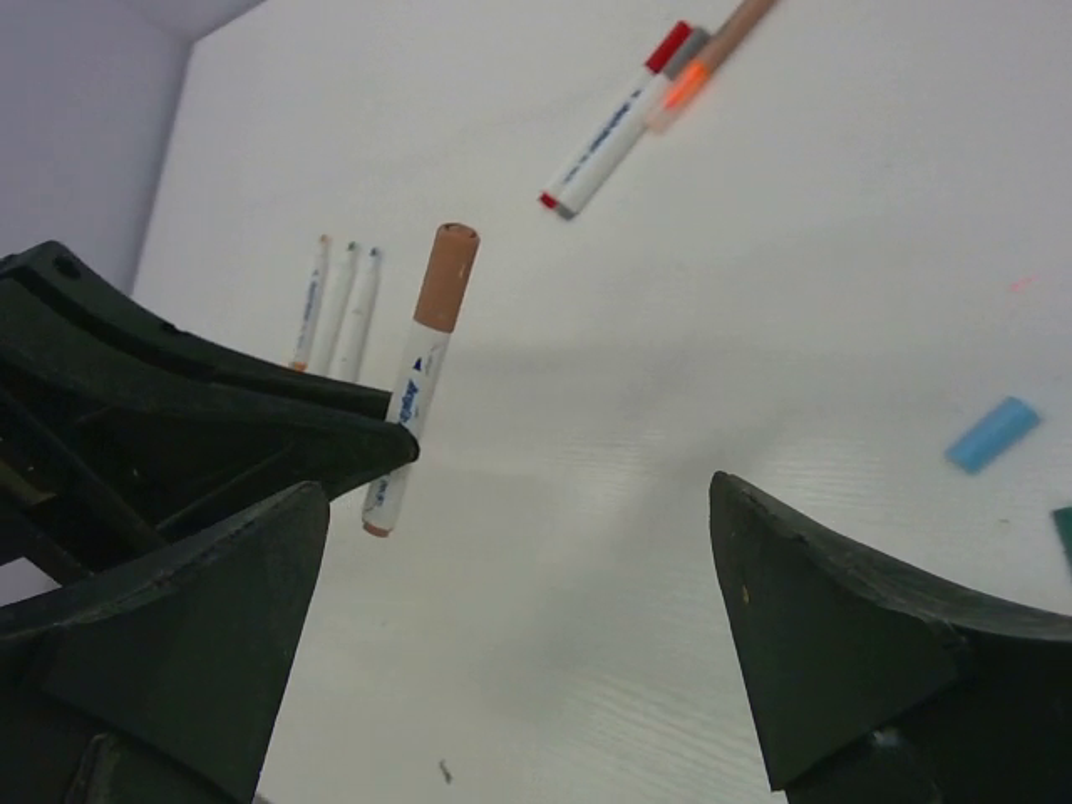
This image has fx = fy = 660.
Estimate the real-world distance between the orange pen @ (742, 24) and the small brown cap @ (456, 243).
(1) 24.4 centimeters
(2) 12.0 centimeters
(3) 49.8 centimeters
(1) 24.4 centimeters
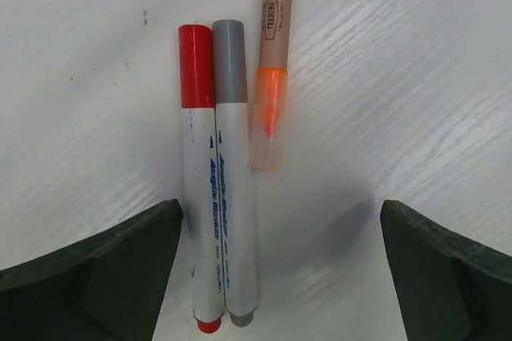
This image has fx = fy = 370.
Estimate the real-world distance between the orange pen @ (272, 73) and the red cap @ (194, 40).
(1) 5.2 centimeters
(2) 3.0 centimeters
(2) 3.0 centimeters
